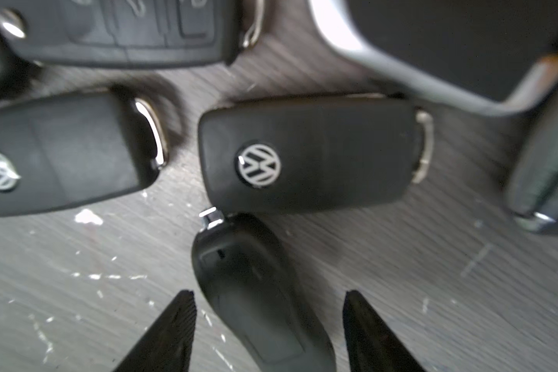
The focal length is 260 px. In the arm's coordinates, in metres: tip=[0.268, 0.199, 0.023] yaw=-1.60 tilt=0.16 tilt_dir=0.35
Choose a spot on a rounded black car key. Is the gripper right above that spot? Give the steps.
Rounded black car key: pixel (257, 306)
Going straight down, the gripper lands at: (279, 301)
Error right in the picture ≈ -0.007 m
Error up in the picture ≈ 0.005 m
Picture right, in the arm's axes = (cos(yaw), sin(yaw)) = (cos(-1.60), sin(-1.60)) = (-0.029, -1.000)
Picture up, in the arm's axes = (-sin(yaw), cos(yaw)) = (1.000, -0.029)
Move = error right × picture right + error up × picture up = -0.007 × (-0.029, -1.000) + 0.005 × (1.000, -0.029) = (0.005, 0.007) m
Target = tip + move = (0.268, 0.199) + (0.005, 0.007) = (0.273, 0.206) m
Distance to move = √(0.005² + 0.007²) = 0.009 m
Lined up (within 0.02 m)? 0.009 < 0.02, so yes
